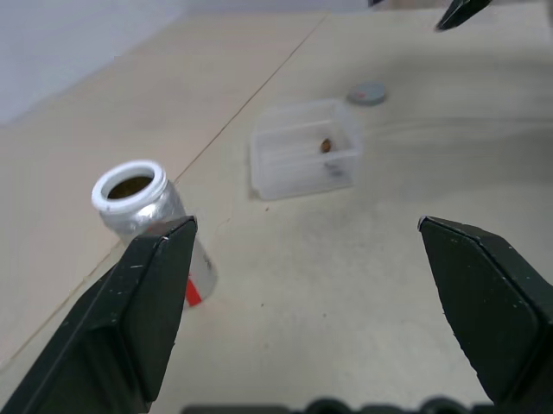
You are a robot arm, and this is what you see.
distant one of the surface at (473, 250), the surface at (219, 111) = surface at (219, 111)
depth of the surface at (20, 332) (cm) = 24.3
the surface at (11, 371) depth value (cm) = 22.3
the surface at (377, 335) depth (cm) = 20.2
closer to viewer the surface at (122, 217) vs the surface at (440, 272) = surface at (440, 272)
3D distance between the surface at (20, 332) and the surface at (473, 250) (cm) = 29.5
